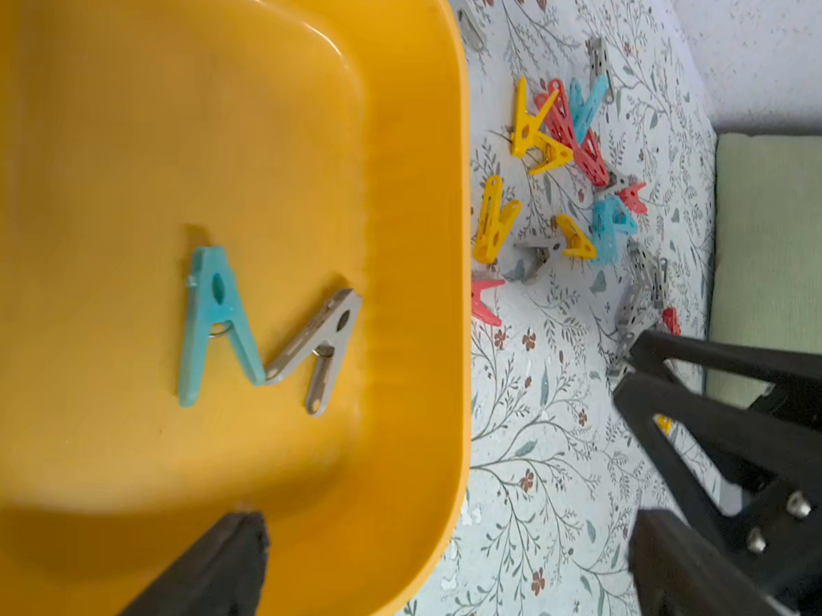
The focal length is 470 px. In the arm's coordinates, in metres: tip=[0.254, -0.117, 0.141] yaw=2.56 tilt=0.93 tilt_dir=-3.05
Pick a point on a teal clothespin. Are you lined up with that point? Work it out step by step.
Teal clothespin: at (214, 297)
Spot straight below the gripper: (215, 420)
Gap right in the picture ≈ -0.003 m
Gap up in the picture ≈ 0.046 m
Picture right, in the arm's axes = (cos(yaw), sin(yaw)) = (cos(2.56), sin(2.56)) = (-0.836, 0.549)
Picture up, in the arm's axes = (-sin(yaw), cos(yaw)) = (-0.549, -0.836)
Move = gap right × picture right + gap up × picture up = -0.003 × (-0.836, 0.549) + 0.046 × (-0.549, -0.836) = (-0.023, -0.040) m
Goal = tip + move = (0.254, -0.117) + (-0.023, -0.040) = (0.231, -0.157) m
Length of the move = √((-0.023)² + (-0.040)²) = 0.046 m
Lined up (within 0.02 m)? 0.046 ≥ 0.02, so no
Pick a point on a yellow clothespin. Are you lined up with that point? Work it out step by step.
Yellow clothespin: at (495, 215)
Spot straight below the gripper: (215, 420)
Gap right in the picture ≈ 0.172 m
Gap up in the picture ≈ 0.097 m
Picture right, in the arm's axes = (cos(yaw), sin(yaw)) = (cos(2.56), sin(2.56)) = (-0.836, 0.549)
Picture up, in the arm's axes = (-sin(yaw), cos(yaw)) = (-0.549, -0.836)
Move = gap right × picture right + gap up × picture up = 0.172 × (-0.836, 0.549) + 0.097 × (-0.549, -0.836) = (-0.197, 0.013) m
Goal = tip + move = (0.254, -0.117) + (-0.197, 0.013) = (0.057, -0.104) m
Length of the move = √((-0.197)² + 0.013²) = 0.197 m
Lined up (within 0.02 m)? 0.197 ≥ 0.02, so no
